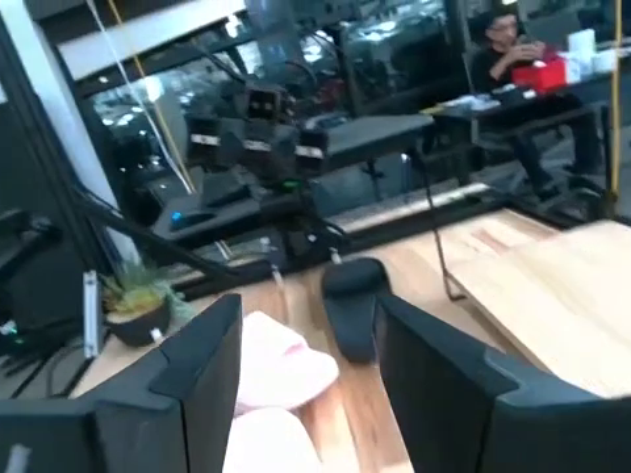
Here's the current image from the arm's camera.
At what distance from the camera does the pink slide seen at <288, 372> appear? 0.451 m or so.
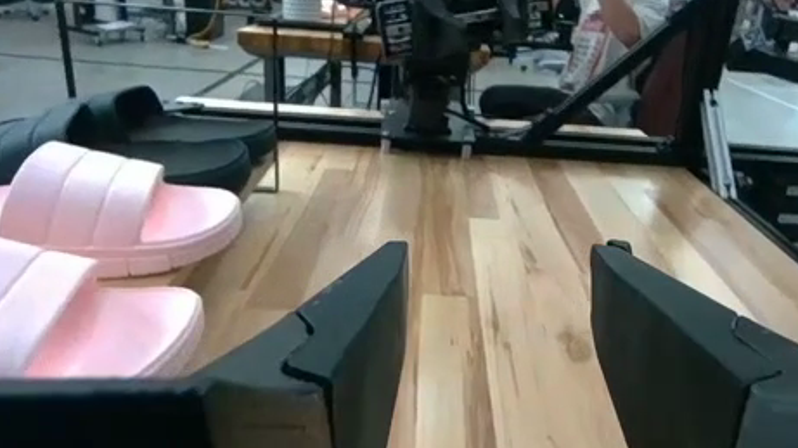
At what distance from the camera does the textured strap seen at <78, 203> appear? 0.331 m or so.
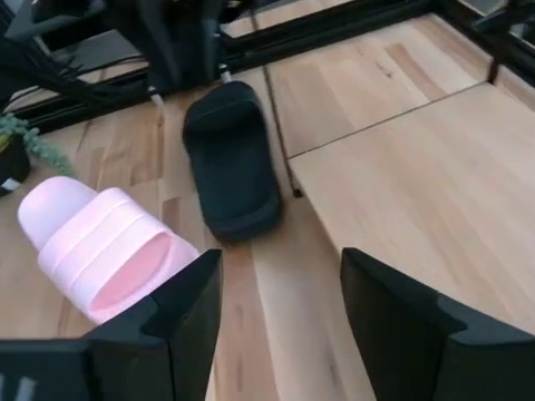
At what distance from the camera does the pink slide seen at <113, 252> appear? 0.294 m or so.
